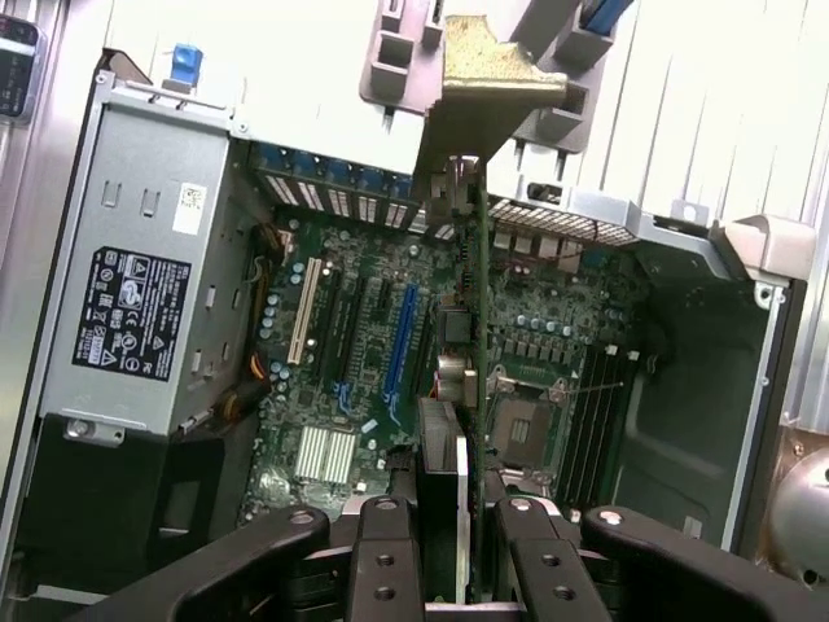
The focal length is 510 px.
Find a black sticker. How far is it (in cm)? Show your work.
Position in the image: (131, 316)
Opposite edges: (120, 372), (143, 253)
Size in the image = √((143 - 120)² + (372 - 253)²) = 121 px
Actual size ≈ 6.3 cm
Depth = focal length × actual size / size in the image = 510 × 6.3 / 121 = 26.6 cm
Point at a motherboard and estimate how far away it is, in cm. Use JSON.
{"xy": [346, 329], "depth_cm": 41.9}
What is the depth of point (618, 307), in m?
0.44
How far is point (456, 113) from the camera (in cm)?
10.6
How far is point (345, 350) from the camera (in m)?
0.42
